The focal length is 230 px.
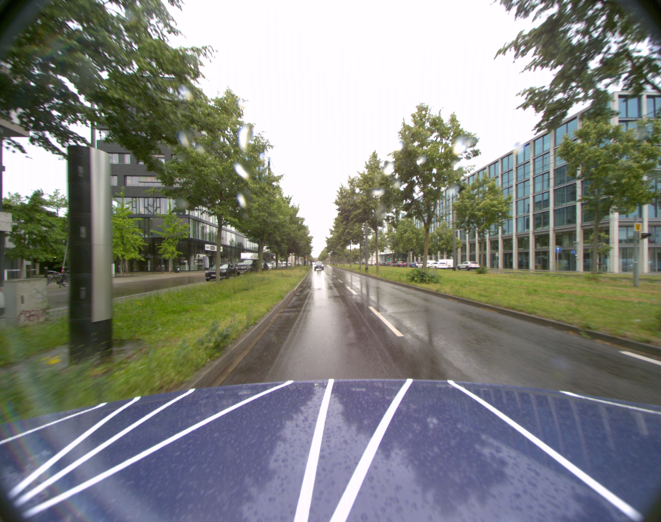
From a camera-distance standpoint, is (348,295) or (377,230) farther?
(377,230)

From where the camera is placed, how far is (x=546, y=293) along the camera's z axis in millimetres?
11638

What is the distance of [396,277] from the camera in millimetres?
25207

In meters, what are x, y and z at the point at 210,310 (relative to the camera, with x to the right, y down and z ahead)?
(-3.88, 1.49, 7.39)

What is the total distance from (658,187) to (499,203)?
379 inches

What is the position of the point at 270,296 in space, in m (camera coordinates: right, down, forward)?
(-2.63, 1.41, 9.90)

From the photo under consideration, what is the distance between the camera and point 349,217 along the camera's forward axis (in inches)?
895

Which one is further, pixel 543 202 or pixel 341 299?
pixel 543 202

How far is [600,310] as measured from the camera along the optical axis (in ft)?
24.9

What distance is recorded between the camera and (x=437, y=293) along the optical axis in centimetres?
1126

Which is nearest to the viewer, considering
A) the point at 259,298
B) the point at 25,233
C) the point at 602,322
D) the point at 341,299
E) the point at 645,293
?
the point at 602,322

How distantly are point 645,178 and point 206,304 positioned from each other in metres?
21.5

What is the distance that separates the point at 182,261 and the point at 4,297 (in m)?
32.7

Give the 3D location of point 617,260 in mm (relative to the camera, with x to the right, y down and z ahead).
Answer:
(39236, -385, 31916)

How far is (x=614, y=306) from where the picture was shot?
27.1 feet

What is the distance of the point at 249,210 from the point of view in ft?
40.1

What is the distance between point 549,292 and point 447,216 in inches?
2688

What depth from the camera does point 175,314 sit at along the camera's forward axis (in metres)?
6.50

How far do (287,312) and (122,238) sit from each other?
25625mm

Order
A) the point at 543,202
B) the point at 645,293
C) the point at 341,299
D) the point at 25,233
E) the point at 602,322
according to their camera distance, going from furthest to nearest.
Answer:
the point at 543,202, the point at 25,233, the point at 645,293, the point at 341,299, the point at 602,322

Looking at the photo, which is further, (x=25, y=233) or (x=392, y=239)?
(x=392, y=239)

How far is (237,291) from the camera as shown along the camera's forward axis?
10.3 meters

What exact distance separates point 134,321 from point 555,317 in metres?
11.0
